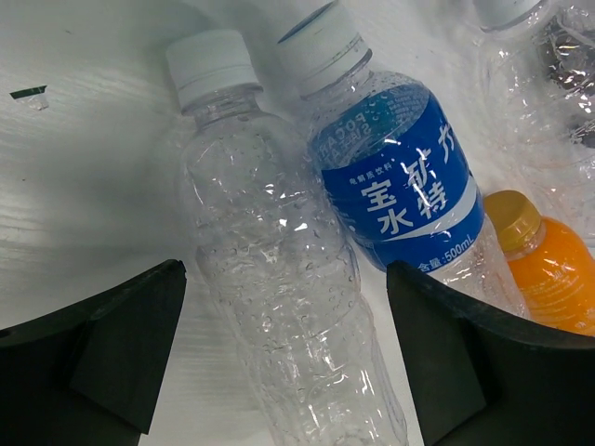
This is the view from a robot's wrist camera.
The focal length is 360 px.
Should the gripper move right or left so that it ends up closer to the blue-labelled bottle at [387, 153]? Format: JSON -> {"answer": "right"}
In this wrist camera shot, should the orange bottle at [550, 260] be moved to the right or to the left to line up with the gripper? Format: JSON -> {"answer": "left"}
The white cap at [319, 51] is the goal; which way does the orange bottle at [550, 260] move relative to the camera: farther or closer? Format: JSON -> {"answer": "closer"}
Taking the white cap at [319, 51] as the reference point, is the orange bottle at [550, 260] to the right or to the left in the picture? Format: JSON -> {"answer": "right"}
Does the blue-labelled bottle at [387, 153] lie closer to the camera than the orange bottle at [550, 260], or farther from it? Format: JSON -> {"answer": "closer"}
Image-space vertical direction needed to move the blue-labelled bottle at [387, 153] onto the white cap at [319, 51]: up or down? Format: JSON -> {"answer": "up"}
